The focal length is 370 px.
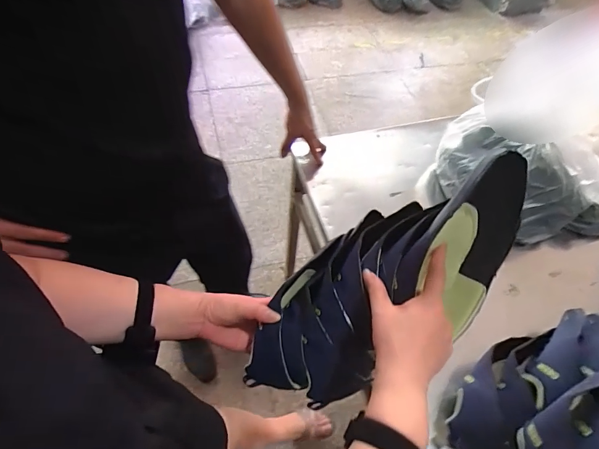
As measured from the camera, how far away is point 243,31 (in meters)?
0.697

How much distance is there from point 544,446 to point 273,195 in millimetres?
1495

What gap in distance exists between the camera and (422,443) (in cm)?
31.0

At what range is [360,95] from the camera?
2232mm

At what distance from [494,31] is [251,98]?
5.366 feet

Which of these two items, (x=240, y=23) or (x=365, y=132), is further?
(x=365, y=132)

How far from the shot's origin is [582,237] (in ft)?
2.801

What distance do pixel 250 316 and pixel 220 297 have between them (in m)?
0.056

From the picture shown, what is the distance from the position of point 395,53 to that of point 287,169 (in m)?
1.181

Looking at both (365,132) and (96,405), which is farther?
(365,132)

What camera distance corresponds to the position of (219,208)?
0.739 meters

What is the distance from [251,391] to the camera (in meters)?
1.316

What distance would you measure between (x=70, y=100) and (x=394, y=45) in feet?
7.302

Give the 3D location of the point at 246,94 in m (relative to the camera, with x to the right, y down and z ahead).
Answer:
(-0.328, -0.801, 2.276)

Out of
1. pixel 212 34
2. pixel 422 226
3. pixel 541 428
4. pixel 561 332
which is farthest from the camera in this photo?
pixel 212 34

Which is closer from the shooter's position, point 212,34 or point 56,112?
point 56,112

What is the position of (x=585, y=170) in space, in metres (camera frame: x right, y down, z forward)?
(0.597, -0.113, 0.774)

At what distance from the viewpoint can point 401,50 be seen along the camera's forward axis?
239.5cm

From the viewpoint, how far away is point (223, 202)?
0.750 metres

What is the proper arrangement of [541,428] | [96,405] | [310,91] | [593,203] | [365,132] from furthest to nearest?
[310,91] > [365,132] > [593,203] > [541,428] > [96,405]

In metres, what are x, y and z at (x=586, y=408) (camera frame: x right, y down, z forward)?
(0.350, 0.225, 0.453)

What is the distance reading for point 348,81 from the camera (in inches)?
88.78

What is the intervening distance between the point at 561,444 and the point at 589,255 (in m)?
0.534
